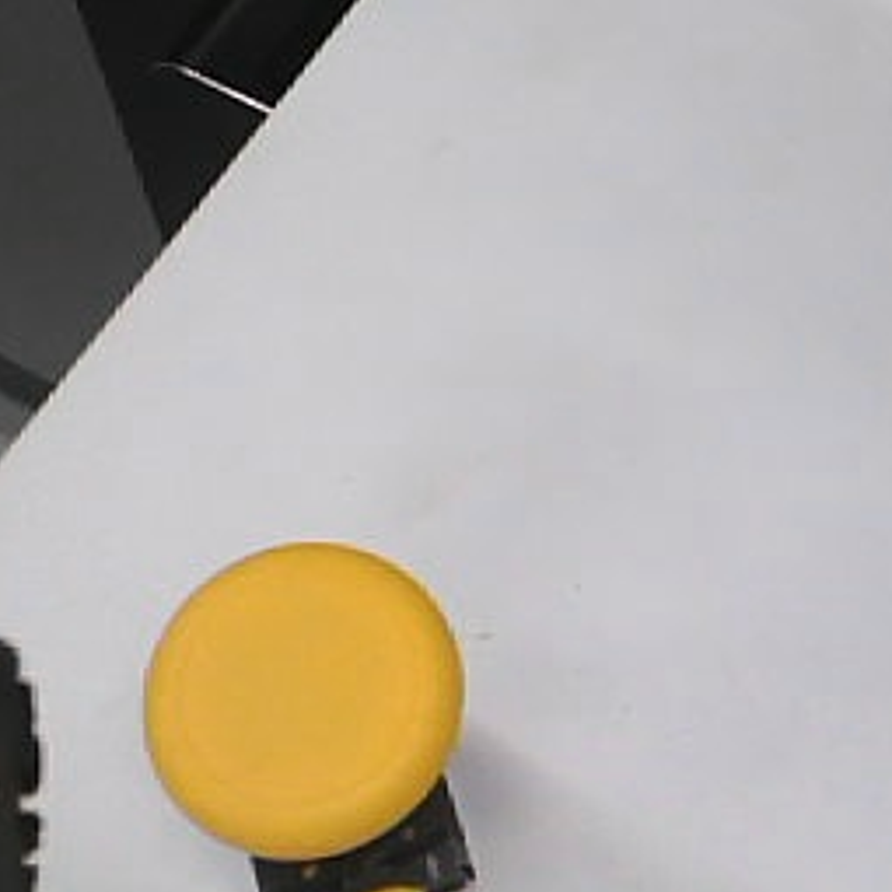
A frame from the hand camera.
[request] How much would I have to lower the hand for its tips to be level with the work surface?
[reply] I'd estimate 158mm.
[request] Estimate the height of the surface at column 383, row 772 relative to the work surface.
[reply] It's 77mm up.
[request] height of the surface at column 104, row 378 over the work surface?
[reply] Its height is 0mm.
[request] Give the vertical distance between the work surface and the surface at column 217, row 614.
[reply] Its height is 74mm.
